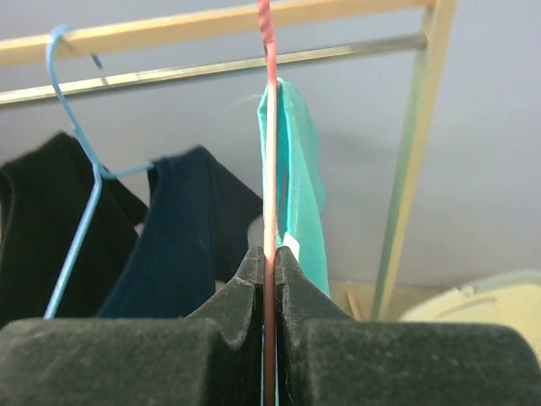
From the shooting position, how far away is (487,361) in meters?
0.032

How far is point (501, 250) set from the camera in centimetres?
65.1

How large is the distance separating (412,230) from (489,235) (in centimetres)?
12.6

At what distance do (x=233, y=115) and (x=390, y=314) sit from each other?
475 millimetres

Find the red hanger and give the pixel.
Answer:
[267,36]

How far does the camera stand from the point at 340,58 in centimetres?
27.2

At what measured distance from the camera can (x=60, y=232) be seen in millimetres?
414

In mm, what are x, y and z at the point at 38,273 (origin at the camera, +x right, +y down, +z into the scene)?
(-229, 69, 368)

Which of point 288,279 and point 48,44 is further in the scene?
point 48,44

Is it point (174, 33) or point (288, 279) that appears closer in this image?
point (288, 279)

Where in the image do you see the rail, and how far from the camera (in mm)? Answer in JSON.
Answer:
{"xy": [200, 71], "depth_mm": 274}

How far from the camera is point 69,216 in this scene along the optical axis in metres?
0.433

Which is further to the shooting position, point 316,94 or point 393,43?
point 316,94

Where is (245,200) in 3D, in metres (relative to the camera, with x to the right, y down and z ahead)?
(-0.038, -0.004, 0.578)

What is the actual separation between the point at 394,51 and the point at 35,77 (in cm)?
60.7

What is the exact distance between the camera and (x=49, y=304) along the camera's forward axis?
0.368 metres

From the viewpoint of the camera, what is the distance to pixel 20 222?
365 millimetres

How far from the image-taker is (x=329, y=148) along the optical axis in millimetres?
593

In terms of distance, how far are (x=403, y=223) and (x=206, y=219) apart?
0.746ft
